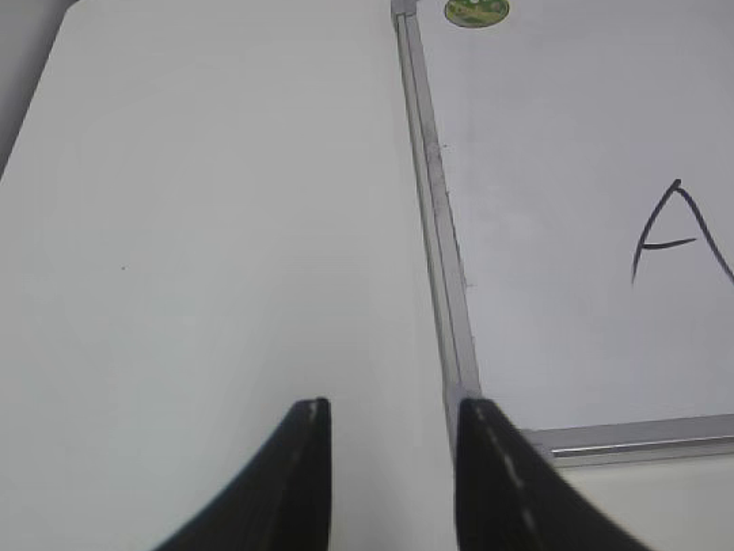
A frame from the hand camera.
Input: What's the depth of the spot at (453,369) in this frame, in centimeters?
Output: 37.0 cm.
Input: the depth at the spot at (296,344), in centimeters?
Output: 39.6 cm.
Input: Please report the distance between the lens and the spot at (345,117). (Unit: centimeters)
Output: 51.4 cm.
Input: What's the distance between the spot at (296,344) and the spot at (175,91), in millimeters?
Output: 281 mm.
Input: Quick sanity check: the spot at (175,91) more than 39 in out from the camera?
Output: No.
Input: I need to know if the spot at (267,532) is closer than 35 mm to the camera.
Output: No.
